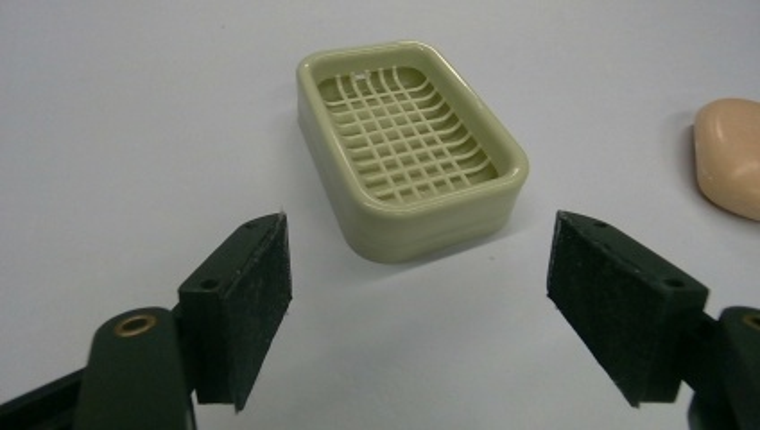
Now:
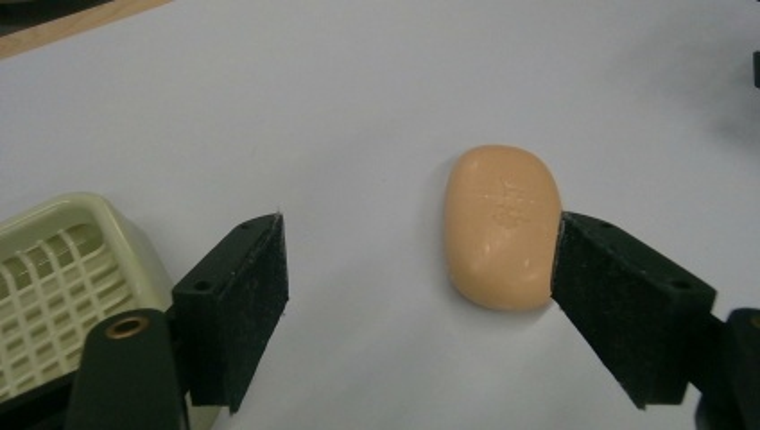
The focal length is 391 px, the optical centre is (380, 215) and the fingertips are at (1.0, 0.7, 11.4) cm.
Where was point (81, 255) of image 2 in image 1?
[405, 87]
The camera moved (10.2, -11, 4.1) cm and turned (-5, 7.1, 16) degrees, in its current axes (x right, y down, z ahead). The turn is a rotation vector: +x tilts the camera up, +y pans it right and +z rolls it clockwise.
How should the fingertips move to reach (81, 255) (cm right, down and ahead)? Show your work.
Match in image 1: (405, 87)
Lens distortion: small
Corrected for the turn = (405, 87) rotated by (5, -7.1, -16) degrees = (315, 52)
Parallax in x = 315 - 81 = 234 px
Pixels from centre = 315 - 380 = -65 px
Depth = (focal length * move right - pixels from centre * move ahead) / parallax = (391 * 10.2 - (-65) * 4.1) / 234 = (3988.2 - (-266.5)) / 234 = 4254.7 / 234 = 18.2 cm
Right of the camera ~ -14.1 cm
Down from the camera ~ 1.9 cm
From the fingertips = (right, down, depth) - fingertips = (-14.1, 1.9, 18.2) - (1.0, 0.7, 11.4) = (-15.1, 1.2, 6.8) cm
Would closing now pinch that exact spot? no
